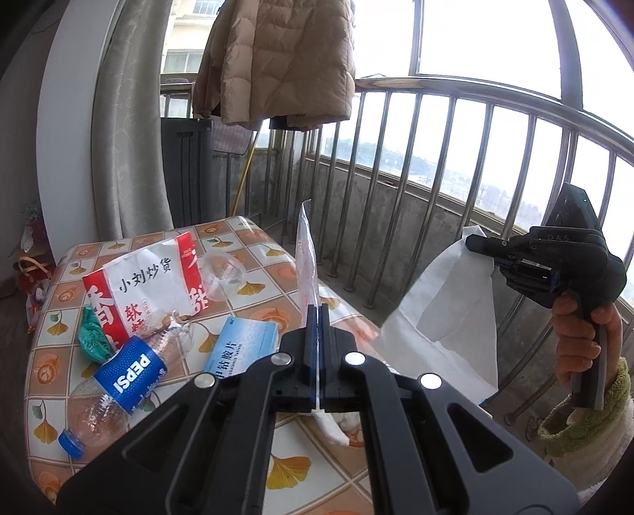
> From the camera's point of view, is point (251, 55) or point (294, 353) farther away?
point (251, 55)
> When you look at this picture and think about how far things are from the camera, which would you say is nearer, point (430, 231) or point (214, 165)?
point (430, 231)
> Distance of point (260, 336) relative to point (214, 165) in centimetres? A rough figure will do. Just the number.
154
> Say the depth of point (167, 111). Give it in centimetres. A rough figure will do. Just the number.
110
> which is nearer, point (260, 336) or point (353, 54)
point (260, 336)
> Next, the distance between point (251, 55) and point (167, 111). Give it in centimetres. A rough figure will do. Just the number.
79
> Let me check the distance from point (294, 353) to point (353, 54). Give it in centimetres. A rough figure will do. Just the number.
100
